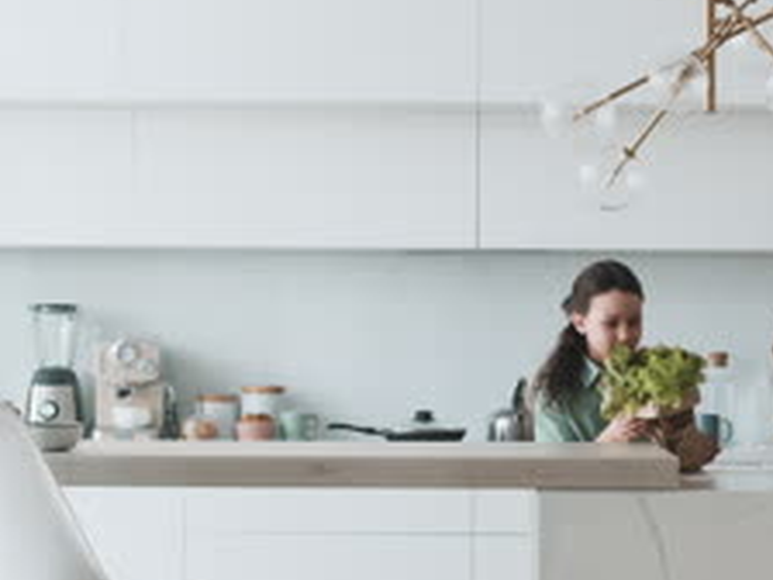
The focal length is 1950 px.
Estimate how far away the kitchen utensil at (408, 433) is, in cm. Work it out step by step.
Opposite edges: (326, 428), (465, 428)
Real size ≈ 38.7 cm
Size in pixels = 465 - 326 = 139 px
Distance = focal length * real size / size in pixels = 1950 * 38.7 / 139 = 542.9 cm
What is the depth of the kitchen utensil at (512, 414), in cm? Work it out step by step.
Opposite edges: (523, 376), (523, 441)
Real size ≈ 17.7 cm
Size in pixels = 441 - 376 = 65 px
Distance = focal length * real size / size in pixels = 1950 * 17.7 / 65 = 531.0 cm
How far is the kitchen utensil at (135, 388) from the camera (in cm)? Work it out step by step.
Opposite edges: (130, 336), (130, 438)
Real size ≈ 29.2 cm
Size in pixels = 438 - 336 = 102 px
Distance = focal length * real size / size in pixels = 1950 * 29.2 / 102 = 558.2 cm
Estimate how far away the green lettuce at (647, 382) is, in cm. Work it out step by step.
Opposite edges: (601, 381), (703, 381)
Real size ≈ 17.6 cm
Size in pixels = 703 - 601 = 102 px
Distance = focal length * real size / size in pixels = 1950 * 17.6 / 102 = 336.5 cm
